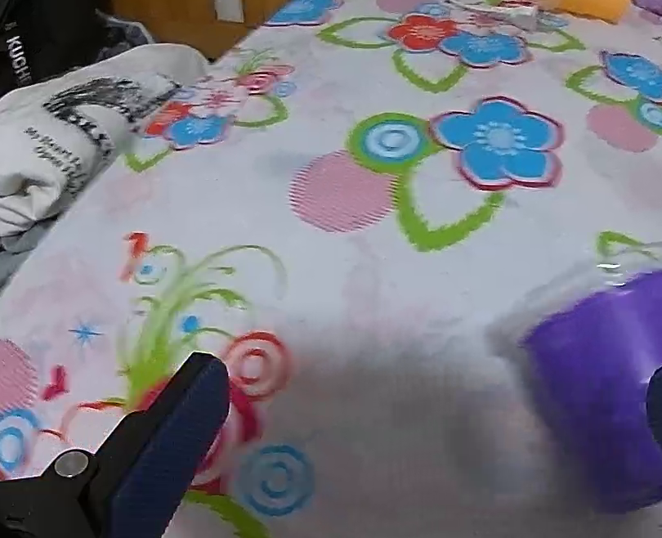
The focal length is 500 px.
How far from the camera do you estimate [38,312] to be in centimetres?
22.3

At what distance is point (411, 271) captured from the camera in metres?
0.230

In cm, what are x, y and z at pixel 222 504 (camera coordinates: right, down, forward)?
(-4.3, 8.7, 17.0)

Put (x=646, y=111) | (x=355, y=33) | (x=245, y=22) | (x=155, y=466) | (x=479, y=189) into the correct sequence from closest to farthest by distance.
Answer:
(x=155, y=466) → (x=479, y=189) → (x=646, y=111) → (x=355, y=33) → (x=245, y=22)

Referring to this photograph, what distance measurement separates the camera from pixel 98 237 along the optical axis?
25.2 cm

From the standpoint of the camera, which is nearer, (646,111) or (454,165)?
(454,165)

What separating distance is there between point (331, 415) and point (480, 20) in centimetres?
36.3

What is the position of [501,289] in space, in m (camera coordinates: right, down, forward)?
(0.077, 0.010, 0.220)

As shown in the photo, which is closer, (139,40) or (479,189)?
(479,189)

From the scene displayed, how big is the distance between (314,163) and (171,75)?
38.9 centimetres

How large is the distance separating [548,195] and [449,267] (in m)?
0.079

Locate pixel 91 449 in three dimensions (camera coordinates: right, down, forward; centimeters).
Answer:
(-10.1, 7.5, 18.2)

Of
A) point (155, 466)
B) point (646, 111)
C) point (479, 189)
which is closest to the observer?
point (155, 466)

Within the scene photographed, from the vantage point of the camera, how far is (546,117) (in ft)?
0.980

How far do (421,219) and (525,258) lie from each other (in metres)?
0.056

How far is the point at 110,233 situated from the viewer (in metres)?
0.253

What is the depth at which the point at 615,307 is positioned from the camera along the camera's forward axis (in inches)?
5.29

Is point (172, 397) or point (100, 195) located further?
point (100, 195)

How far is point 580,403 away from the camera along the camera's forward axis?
144 mm

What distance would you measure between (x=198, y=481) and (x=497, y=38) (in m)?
0.383

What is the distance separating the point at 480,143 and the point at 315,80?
126 millimetres

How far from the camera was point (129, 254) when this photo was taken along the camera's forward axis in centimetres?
24.4

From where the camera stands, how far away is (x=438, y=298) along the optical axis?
0.221 metres
